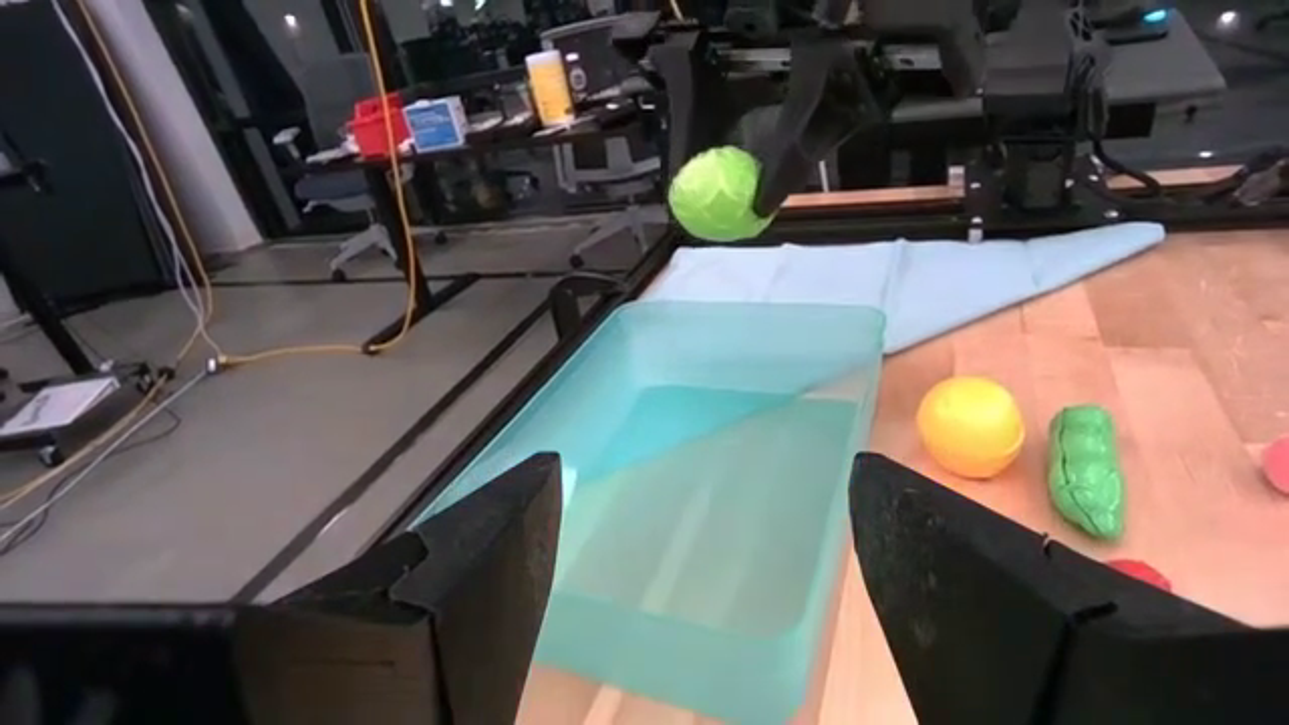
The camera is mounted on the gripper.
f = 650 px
Does the yellow lemon located at (969, 413) have a width larger than 8.5 cm?
a: No
b: Yes
a
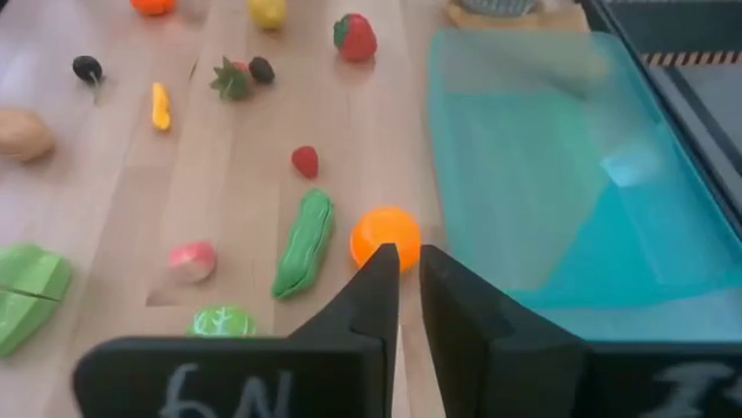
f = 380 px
Does the green pea pod located at (305, 251) have a width larger than 1 cm?
a: No
b: Yes
b
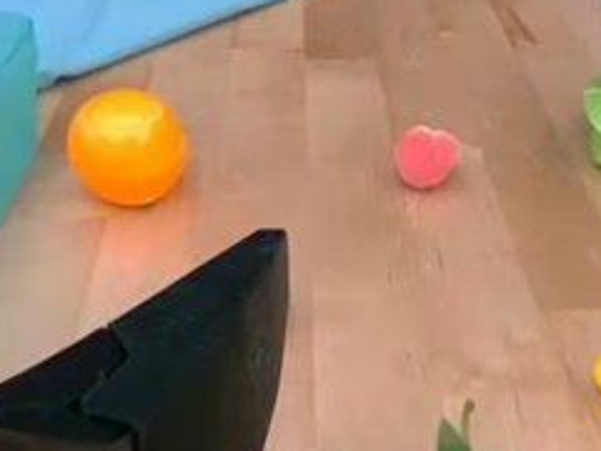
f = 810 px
Does the orange located at (123, 139) have a width larger than 4.4 cm?
a: Yes
b: No
a
